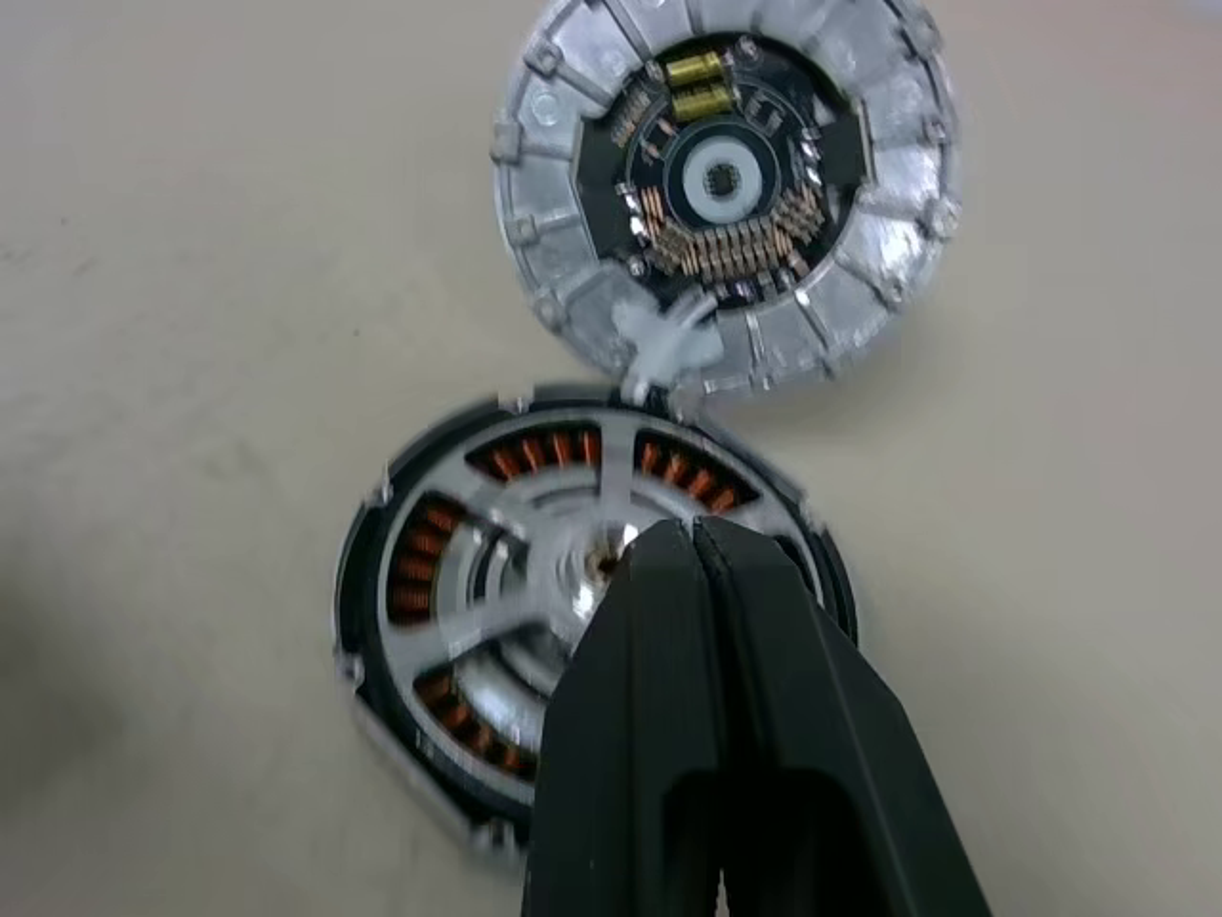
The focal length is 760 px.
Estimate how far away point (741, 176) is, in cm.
15.7
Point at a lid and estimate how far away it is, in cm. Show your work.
Location: (728, 176)
Opposite edges: (497, 200), (957, 200)
Size in the image = 957 - 497 = 460 px
Actual size: about 9.4 cm
Depth = focal length * actual size / size in the image = 760 * 9.4 / 460 = 15.5 cm
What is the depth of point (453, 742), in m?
0.118
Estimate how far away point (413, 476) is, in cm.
14.3
